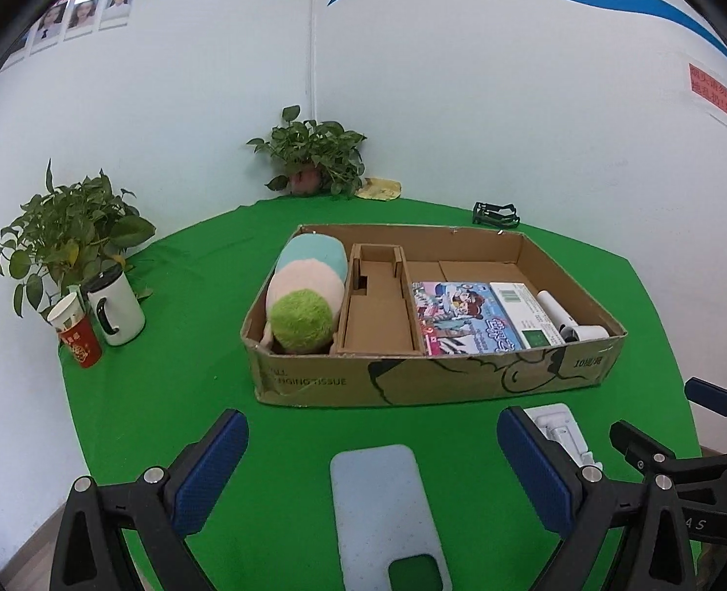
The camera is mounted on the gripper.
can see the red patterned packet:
false
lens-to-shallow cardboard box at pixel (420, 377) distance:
0.270 meters
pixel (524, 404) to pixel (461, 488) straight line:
0.127 meters
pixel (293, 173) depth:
1.112 meters
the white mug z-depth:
0.350 meters
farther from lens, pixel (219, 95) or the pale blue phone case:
pixel (219, 95)
